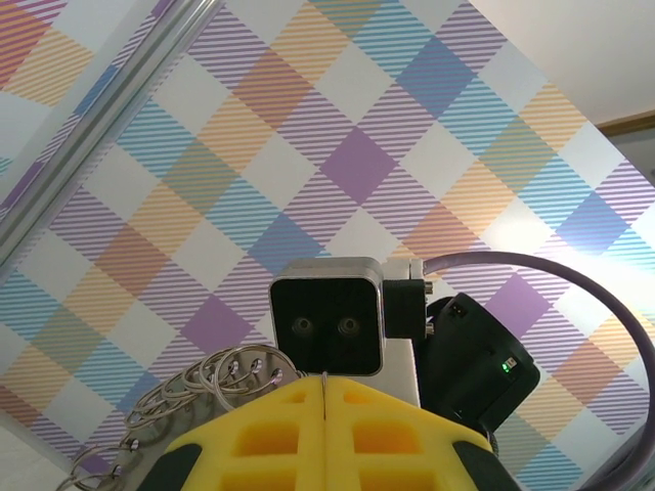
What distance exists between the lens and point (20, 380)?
0.670m

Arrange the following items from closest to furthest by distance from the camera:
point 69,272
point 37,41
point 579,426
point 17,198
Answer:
1. point 37,41
2. point 17,198
3. point 69,272
4. point 579,426

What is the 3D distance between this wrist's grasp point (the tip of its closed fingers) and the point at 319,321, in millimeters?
64

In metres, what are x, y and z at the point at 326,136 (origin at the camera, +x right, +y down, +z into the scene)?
(0.008, -0.170, 0.621)

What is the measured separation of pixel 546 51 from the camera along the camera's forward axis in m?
1.779

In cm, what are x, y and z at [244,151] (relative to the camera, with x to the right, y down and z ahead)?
(-12.0, -14.7, 62.3)

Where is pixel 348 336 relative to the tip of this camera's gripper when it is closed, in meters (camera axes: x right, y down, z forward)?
(0.010, -0.001, 0.064)

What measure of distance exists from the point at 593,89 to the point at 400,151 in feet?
5.771

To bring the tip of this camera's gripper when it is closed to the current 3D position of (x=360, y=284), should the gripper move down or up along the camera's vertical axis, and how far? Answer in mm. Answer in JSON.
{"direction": "up", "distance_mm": 21}

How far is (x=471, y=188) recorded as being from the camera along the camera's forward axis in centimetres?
63.3

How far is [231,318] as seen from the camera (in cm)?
66.2

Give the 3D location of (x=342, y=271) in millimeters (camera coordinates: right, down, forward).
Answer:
(8, 9, 154)

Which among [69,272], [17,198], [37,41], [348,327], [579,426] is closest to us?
[348,327]

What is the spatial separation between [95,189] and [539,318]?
752mm

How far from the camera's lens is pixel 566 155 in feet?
2.048

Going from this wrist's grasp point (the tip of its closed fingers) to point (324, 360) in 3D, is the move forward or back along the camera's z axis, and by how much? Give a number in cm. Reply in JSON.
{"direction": "forward", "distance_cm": 6.8}

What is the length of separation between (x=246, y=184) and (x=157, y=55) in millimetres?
223

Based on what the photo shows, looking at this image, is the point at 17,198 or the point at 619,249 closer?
the point at 17,198

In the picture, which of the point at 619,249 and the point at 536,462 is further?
the point at 536,462

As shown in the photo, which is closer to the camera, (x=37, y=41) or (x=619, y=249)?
(x=37, y=41)

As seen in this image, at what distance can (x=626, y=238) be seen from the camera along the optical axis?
0.647 m

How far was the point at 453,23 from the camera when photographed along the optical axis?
595mm

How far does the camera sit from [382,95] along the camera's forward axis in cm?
61.1

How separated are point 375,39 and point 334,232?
0.298 metres

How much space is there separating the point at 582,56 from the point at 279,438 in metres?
2.268

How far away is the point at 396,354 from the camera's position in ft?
0.511

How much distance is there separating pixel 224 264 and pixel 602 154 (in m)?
0.622
